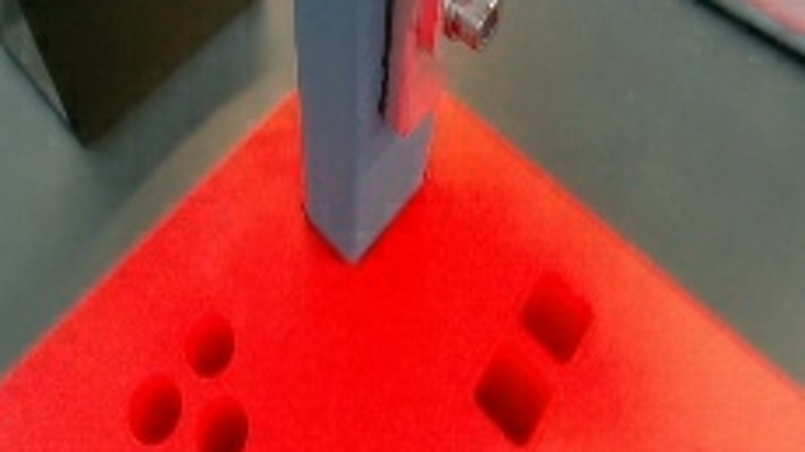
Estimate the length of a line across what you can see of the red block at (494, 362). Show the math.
Actual span ~ 22.3 cm
Opposite edges: (22, 362), (764, 362)
Span in pixels = 764 - 22 = 742 px
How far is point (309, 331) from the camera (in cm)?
16.7
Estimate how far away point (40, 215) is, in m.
0.24
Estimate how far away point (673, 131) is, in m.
0.27
